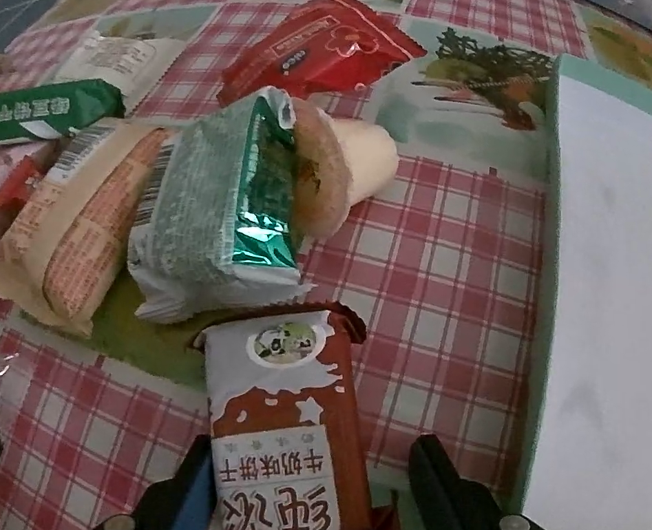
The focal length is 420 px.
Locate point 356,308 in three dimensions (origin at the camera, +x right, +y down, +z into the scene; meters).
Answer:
(0.010, 0.015, 0.143)

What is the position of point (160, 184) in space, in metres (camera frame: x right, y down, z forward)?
(-0.055, -0.028, 0.133)

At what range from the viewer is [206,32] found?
23.9cm

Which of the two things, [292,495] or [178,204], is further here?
[178,204]

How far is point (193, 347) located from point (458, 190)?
0.118m

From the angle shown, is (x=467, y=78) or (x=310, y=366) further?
(x=467, y=78)

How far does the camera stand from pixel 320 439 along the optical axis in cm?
9.9

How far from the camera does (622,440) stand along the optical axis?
11.1 cm

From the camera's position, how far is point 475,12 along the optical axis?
0.780ft

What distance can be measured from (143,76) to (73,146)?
92 mm

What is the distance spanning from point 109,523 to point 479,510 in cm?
7.7

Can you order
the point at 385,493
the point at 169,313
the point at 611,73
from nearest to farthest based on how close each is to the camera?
the point at 385,493
the point at 169,313
the point at 611,73

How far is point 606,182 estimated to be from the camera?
0.162m

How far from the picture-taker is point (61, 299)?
0.124m

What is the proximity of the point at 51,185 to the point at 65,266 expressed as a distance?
3.5cm

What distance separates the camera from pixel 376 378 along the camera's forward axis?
0.131 meters

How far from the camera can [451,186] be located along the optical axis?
166 mm

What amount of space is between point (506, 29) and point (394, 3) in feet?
0.244

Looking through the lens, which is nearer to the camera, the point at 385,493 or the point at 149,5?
the point at 385,493

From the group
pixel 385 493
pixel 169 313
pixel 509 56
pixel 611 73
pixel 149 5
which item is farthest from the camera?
pixel 149 5

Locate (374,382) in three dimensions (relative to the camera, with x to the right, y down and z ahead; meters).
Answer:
(0.016, 0.037, 0.130)

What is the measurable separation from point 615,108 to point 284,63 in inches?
6.62

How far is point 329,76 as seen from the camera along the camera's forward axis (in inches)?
5.53
